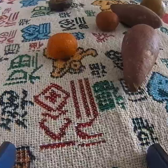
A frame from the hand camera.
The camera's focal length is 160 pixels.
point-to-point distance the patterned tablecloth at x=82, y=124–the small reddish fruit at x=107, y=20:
148mm
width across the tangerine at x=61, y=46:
33mm
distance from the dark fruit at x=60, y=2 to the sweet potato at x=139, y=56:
189mm
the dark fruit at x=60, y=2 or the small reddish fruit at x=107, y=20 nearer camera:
The small reddish fruit
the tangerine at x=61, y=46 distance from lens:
161mm
